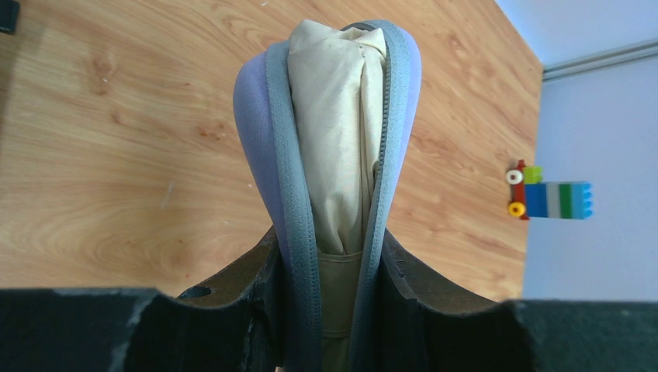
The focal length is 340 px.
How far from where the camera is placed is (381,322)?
10.0cm

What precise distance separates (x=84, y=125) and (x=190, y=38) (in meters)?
0.108

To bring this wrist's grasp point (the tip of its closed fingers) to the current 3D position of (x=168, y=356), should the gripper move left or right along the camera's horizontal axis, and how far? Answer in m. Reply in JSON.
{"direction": "left", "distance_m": 0.019}

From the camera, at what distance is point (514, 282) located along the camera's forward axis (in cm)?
67.4

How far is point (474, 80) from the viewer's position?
0.575 m

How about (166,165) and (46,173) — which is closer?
(46,173)

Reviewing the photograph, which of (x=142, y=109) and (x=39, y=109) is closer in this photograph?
(x=39, y=109)

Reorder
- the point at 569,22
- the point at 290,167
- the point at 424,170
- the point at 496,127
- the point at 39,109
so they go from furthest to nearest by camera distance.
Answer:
the point at 569,22 > the point at 496,127 > the point at 424,170 > the point at 39,109 > the point at 290,167

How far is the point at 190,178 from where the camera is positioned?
0.275m

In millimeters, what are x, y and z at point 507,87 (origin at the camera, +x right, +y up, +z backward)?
(341, 203, -661)

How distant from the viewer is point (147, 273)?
10.00 inches

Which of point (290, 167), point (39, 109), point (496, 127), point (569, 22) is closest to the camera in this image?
point (290, 167)

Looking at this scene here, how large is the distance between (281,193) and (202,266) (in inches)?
8.95

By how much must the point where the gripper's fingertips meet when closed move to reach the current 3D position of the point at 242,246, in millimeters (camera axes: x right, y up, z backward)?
(-82, -35, -154)

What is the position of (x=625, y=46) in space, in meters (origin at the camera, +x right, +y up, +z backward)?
(0.617, 0.305, -0.706)

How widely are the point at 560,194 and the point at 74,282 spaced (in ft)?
2.265

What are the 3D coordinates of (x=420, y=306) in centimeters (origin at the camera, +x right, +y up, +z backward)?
(1.6, -2.2, -6.3)

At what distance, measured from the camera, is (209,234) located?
284 millimetres

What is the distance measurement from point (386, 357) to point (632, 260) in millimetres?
768

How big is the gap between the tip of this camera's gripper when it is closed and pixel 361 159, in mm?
67

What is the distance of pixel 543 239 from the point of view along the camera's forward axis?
746mm

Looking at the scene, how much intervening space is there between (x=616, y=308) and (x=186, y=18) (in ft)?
1.055

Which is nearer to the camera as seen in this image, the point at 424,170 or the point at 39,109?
the point at 39,109

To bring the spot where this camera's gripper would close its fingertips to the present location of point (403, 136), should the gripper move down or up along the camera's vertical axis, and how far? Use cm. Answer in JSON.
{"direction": "up", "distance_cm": 3.2}

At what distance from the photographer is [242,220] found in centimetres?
30.4

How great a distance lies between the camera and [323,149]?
0.084 metres
